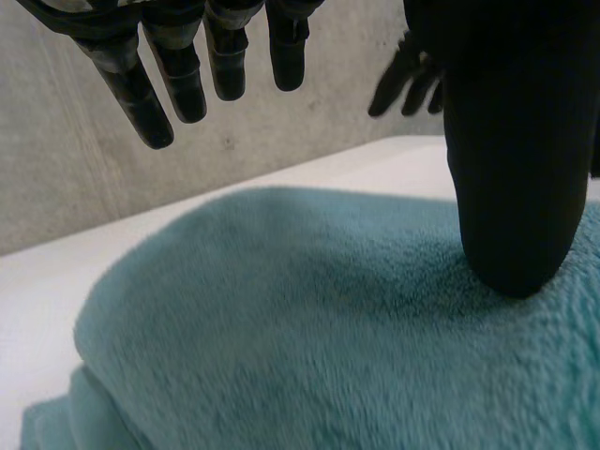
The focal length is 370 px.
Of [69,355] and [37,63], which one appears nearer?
[69,355]

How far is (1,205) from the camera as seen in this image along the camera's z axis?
476 mm

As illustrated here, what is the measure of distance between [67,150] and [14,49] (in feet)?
0.43

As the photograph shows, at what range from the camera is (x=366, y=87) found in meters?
0.82

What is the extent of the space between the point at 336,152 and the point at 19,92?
553mm

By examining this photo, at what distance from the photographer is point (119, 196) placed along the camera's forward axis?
56.0 centimetres

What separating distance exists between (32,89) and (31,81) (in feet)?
0.03

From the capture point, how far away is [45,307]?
0.35 meters

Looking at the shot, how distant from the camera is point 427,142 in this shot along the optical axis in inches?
29.47

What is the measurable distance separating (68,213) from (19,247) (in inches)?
2.96

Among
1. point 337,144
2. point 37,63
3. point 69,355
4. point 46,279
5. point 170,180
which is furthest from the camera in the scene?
point 337,144

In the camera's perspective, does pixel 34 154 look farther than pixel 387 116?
No

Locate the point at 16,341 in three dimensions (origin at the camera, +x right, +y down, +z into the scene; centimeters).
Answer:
(-23.9, 9.6, 30.6)

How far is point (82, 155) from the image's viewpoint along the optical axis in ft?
1.71

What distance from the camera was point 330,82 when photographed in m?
0.76

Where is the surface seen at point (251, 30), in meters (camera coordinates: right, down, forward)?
(-0.085, -0.341, 0.631)

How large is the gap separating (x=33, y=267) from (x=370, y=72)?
0.73 m

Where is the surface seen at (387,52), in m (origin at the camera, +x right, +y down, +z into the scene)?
(0.198, -0.403, 0.837)

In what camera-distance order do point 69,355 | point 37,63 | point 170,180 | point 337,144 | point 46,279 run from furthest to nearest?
point 337,144
point 170,180
point 37,63
point 46,279
point 69,355

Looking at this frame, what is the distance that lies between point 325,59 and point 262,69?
0.15 m

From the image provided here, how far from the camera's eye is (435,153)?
2.165ft

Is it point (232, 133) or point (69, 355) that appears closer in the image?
point (69, 355)

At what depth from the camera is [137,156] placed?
0.56 metres
